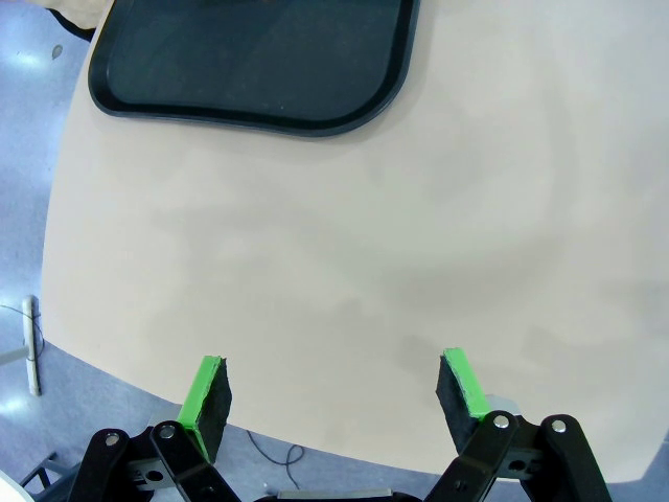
> Next: the surface at (15, 180) or the surface at (227, 392), which is closer to the camera?
The surface at (227, 392) is closest.
> Estimate how far from the lens the surface at (308, 361) is. Roughly is fine.
Its depth is about 25 cm.
> How far off is the surface at (246, 484) from whoever took this picture? Roughly is fine.
The surface at (246, 484) sits about 114 cm away.
